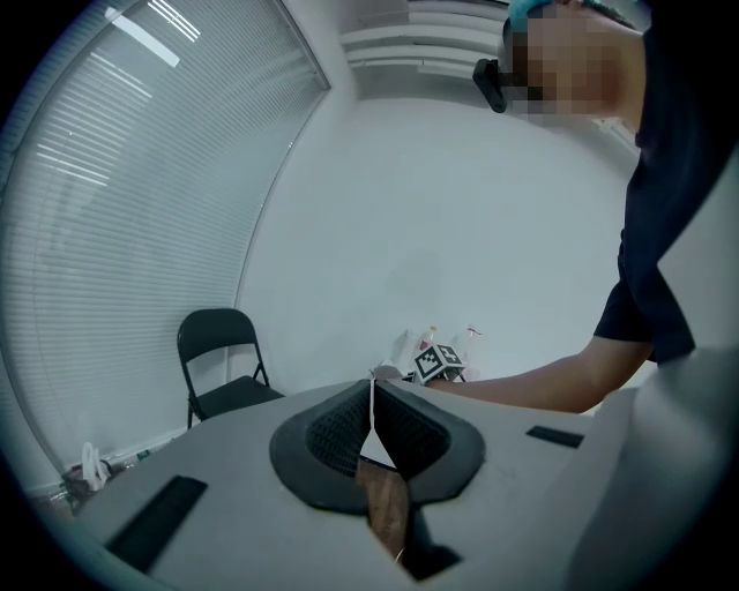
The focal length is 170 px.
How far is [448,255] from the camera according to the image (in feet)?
2.726

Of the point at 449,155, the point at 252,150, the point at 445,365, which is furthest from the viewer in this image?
the point at 449,155

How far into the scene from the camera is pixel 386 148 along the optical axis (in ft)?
3.035

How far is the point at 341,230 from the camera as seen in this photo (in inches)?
36.55

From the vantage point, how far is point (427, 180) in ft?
2.886

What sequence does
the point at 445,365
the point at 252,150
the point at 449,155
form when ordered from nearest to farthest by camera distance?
the point at 445,365
the point at 252,150
the point at 449,155

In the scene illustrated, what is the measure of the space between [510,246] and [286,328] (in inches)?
51.15

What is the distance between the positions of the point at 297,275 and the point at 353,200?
53.7 cm

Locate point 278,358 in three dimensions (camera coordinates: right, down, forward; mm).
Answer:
(-526, 366, 897)

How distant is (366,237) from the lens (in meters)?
0.921

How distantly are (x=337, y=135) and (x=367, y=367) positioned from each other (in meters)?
1.465

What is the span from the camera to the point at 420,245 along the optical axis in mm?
866

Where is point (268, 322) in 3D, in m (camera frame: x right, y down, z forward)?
(-0.586, 0.161, 0.907)

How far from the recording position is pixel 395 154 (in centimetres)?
92.8

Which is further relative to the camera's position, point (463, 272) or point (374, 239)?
point (374, 239)

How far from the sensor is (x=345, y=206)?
928mm

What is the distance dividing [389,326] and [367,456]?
2.533 feet

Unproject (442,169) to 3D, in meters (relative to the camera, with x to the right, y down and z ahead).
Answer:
(0.428, -0.749, 0.863)

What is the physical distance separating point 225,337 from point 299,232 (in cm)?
68.7

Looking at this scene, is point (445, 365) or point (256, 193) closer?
point (445, 365)

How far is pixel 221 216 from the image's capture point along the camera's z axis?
2.013 ft

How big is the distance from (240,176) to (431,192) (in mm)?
994

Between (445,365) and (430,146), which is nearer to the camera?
(445,365)
